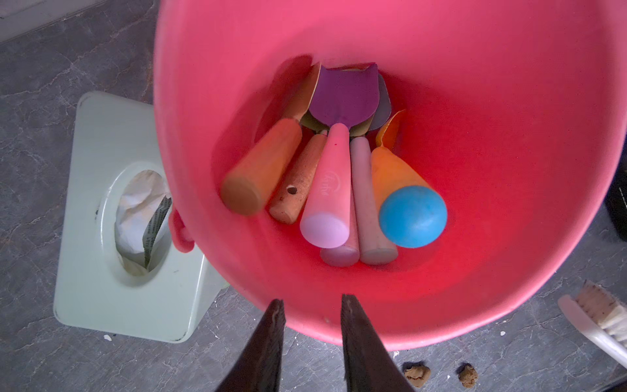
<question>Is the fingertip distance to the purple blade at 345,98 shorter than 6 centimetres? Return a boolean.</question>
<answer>False</answer>
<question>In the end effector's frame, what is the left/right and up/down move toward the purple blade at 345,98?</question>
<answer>The gripper should go 2.5 centimetres right and 6.9 centimetres up.</answer>
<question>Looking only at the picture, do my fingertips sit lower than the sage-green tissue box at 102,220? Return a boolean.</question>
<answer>True.</answer>
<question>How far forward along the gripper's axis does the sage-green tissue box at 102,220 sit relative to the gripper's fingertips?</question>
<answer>7.5 centimetres along the approach axis.</answer>
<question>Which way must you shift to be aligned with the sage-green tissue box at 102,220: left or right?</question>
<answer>Should be left.</answer>
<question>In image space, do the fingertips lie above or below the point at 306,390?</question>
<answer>In the 2D image, the fingertips are above the point at 306,390.</answer>
